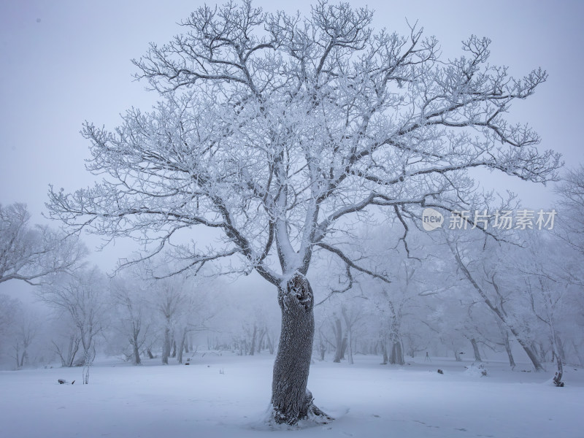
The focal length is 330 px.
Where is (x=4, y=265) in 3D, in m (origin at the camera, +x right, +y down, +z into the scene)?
(-16.57, 2.67, 18.91)

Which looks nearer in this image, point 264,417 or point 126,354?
point 264,417

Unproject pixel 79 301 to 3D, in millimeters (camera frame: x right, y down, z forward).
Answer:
(-17926, 7004, 27703)

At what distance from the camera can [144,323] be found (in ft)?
113

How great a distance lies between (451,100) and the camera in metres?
7.01

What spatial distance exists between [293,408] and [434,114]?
668cm

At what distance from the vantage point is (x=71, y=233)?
6375 millimetres

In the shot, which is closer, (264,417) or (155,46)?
(264,417)

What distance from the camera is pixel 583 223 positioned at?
1673 centimetres

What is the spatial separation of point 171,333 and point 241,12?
99.4 feet

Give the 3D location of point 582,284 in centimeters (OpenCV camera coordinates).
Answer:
(1278, 287, 1440)

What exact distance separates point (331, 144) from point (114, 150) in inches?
173

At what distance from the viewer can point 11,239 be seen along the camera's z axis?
1933 centimetres

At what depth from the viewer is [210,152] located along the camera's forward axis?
645 centimetres

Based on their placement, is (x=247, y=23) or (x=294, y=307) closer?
(x=294, y=307)

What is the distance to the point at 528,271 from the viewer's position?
51.2 feet

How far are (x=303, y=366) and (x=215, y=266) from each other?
2755mm

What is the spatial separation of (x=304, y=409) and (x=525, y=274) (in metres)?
15.8

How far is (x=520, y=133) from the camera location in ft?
22.9

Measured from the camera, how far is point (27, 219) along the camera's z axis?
20438mm

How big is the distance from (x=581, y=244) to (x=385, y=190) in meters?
15.8

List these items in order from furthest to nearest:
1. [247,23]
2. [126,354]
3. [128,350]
1. [128,350]
2. [126,354]
3. [247,23]

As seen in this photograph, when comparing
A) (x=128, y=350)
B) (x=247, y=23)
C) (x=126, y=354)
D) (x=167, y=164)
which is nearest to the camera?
(x=167, y=164)
